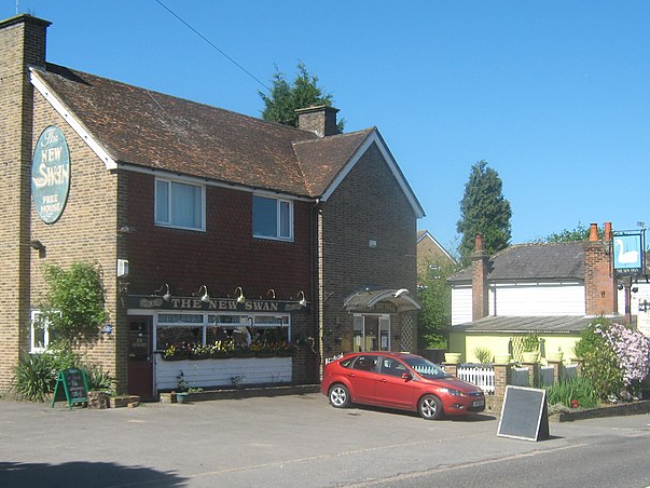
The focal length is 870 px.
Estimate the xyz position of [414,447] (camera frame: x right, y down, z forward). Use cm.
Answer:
(163, 371, 1586)

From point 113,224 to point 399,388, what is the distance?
7818 mm

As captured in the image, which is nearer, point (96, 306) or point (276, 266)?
point (96, 306)

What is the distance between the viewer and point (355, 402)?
70.8 feet

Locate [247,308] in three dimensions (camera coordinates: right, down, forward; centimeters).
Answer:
(-211, 175, 2358)

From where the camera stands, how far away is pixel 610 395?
86.0 feet

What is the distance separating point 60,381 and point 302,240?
29.0 feet

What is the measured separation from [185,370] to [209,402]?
41.7 inches

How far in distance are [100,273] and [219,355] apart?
394 centimetres

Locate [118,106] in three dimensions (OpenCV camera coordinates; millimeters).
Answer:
(-5640, -3746, 23559)

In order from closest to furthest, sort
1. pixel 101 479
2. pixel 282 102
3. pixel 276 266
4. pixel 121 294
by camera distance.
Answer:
pixel 101 479 < pixel 121 294 < pixel 276 266 < pixel 282 102

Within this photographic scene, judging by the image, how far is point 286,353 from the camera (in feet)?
81.1

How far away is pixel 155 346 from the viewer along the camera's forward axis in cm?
2126

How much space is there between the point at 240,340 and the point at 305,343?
244 centimetres

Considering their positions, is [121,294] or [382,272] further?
[382,272]

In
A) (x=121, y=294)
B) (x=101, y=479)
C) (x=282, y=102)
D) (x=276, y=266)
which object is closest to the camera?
(x=101, y=479)

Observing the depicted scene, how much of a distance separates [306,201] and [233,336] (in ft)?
16.2

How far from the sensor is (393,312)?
2807 centimetres

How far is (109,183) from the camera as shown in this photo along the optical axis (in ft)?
68.0

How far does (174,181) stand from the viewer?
22.1m

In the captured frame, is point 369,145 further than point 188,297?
Yes

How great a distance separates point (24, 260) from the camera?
22162 millimetres

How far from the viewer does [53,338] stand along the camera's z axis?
855 inches
